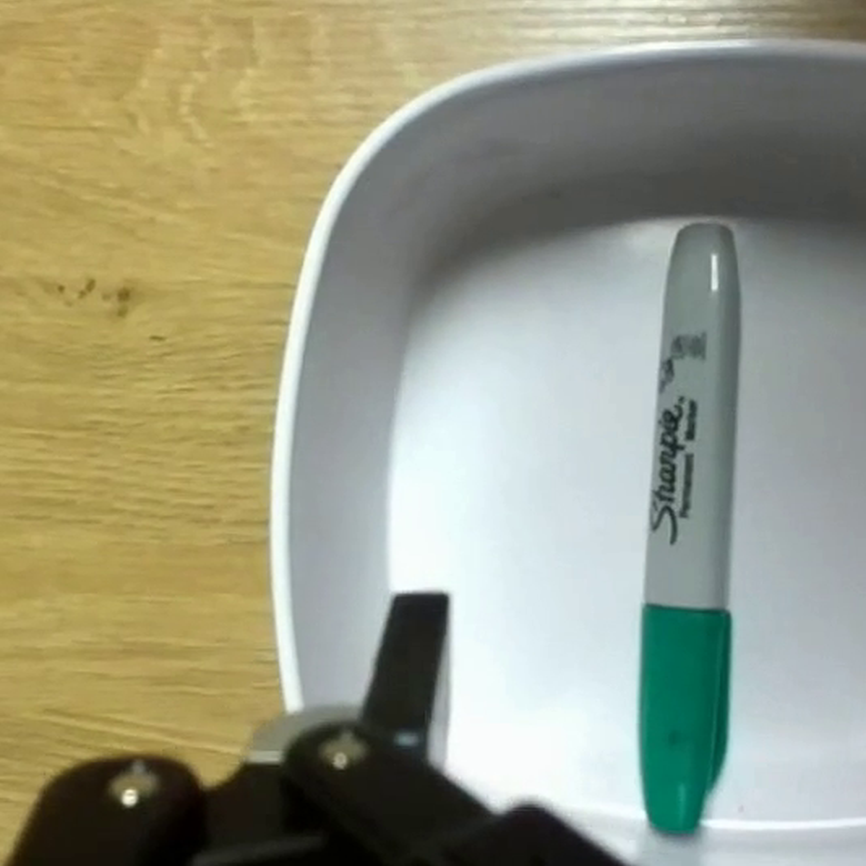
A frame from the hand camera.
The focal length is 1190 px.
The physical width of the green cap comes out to 22 mm.
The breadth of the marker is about 20 mm.
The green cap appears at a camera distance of 290 mm.
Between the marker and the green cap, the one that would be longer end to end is the marker.
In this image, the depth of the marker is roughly 285 mm.
